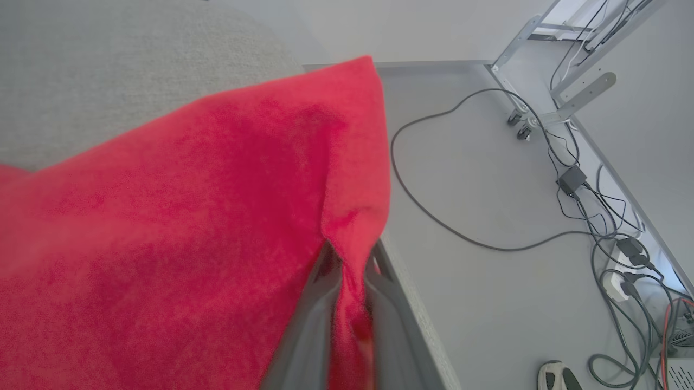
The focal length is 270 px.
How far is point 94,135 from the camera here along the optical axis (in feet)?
0.57

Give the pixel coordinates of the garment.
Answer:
(190, 216)

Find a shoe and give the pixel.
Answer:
[558,376]

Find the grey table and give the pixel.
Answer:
(108,65)

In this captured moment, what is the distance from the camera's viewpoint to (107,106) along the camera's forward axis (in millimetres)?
183

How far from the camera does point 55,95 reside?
17.9cm
